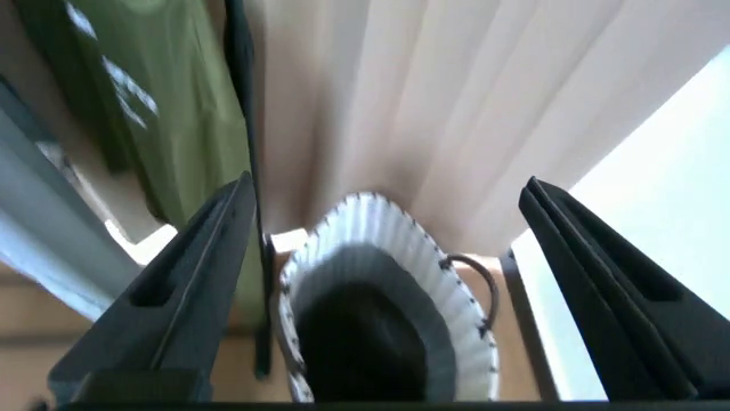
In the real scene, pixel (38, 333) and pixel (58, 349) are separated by 6.5 cm, point to point.
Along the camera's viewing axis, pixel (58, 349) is 87.3 cm out.
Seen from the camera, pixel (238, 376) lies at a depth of 89.0 cm.
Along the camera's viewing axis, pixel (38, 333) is 87.9 cm out.
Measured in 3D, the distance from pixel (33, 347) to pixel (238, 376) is 48.1 cm.
